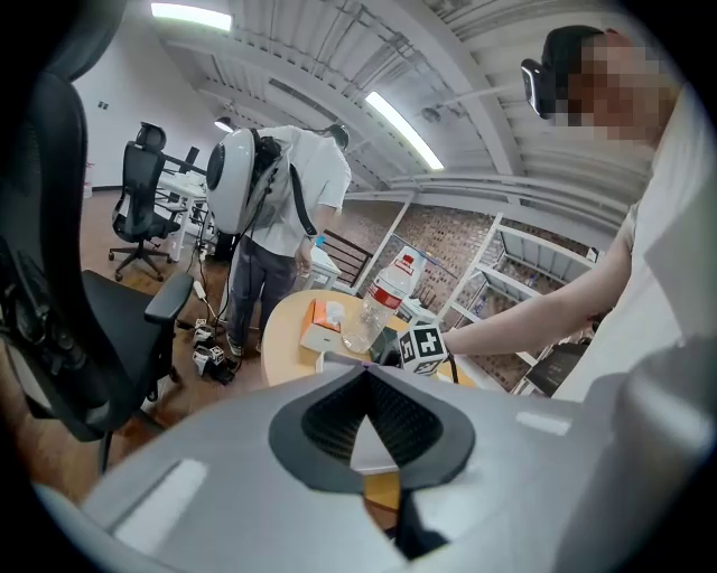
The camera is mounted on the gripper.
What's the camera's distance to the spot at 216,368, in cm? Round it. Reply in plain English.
Seen from the camera, the spot at 216,368 lies at a depth of 88 cm.
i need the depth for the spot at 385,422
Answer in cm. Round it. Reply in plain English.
The camera sees the spot at 385,422 at a depth of 8 cm.
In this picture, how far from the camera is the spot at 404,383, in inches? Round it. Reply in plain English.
Relative to the camera, the spot at 404,383 sits at a depth of 3 in.
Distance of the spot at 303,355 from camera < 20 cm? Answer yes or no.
No.
